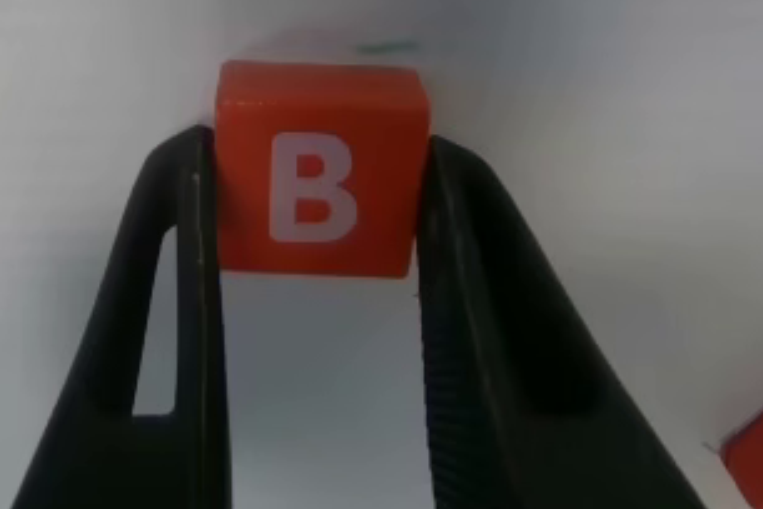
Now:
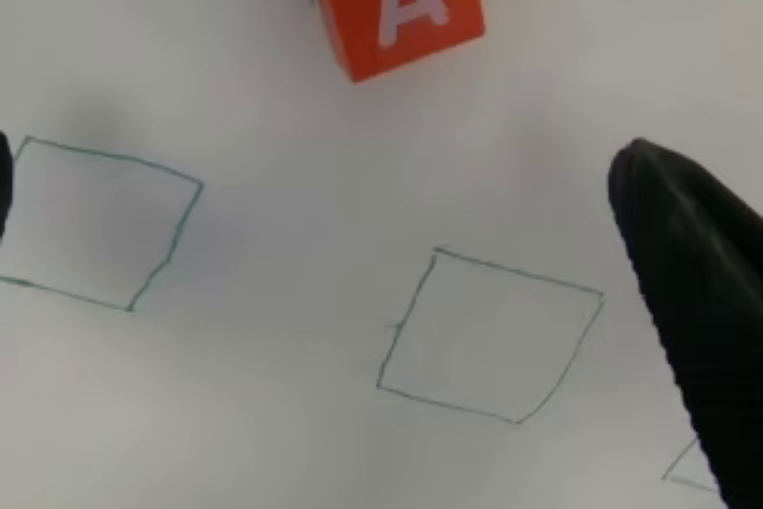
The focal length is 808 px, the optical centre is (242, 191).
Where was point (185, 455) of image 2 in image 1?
out of view
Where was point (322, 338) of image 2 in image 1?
out of view
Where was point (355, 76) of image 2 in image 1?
out of view
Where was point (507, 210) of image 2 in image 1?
out of view
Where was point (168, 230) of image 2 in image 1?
out of view
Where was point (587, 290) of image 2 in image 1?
out of view
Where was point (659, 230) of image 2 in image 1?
on the gripper
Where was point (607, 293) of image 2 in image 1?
out of view
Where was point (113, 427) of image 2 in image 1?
out of view
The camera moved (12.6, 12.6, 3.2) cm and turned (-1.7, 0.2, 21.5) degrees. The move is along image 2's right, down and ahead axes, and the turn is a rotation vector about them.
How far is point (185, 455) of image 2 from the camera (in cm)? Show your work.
Match in image 1: out of view, so can't triangulate
Depth ~ 23.1 cm
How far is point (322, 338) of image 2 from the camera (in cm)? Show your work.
Match in image 1: out of view, so can't triangulate
Depth ~ 21.8 cm
